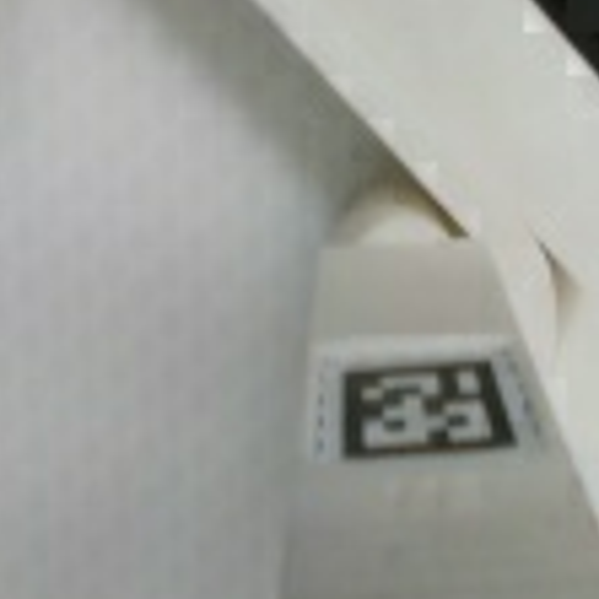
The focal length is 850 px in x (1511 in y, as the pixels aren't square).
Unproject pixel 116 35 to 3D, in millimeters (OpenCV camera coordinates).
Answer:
(-37, -31, 183)

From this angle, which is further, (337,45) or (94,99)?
(94,99)

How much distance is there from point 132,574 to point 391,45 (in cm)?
9.1

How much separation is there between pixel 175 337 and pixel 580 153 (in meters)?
0.089

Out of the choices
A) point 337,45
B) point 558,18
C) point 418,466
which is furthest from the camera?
point 558,18

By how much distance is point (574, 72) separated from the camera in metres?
0.155

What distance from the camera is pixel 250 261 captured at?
0.188 m

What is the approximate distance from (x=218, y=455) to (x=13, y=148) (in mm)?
56

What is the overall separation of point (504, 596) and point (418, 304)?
0.158ft

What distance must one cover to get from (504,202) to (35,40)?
97 millimetres

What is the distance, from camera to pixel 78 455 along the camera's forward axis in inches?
7.63

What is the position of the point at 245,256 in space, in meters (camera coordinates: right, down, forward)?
(-0.012, -0.005, 0.187)

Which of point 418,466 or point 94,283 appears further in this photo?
point 94,283

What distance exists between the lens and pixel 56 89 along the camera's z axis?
0.184 meters

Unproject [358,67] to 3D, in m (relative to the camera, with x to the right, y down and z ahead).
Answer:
(0.011, -0.024, 0.155)

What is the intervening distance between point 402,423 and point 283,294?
3.57 inches

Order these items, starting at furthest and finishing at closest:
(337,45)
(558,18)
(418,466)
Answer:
(558,18) > (337,45) > (418,466)

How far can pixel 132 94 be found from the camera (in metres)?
0.184

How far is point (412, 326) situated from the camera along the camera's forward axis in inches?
4.61

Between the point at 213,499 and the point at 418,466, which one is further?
the point at 213,499

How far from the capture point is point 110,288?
0.189 meters

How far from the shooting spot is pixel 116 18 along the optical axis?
0.182 meters

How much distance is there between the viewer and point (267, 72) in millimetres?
182
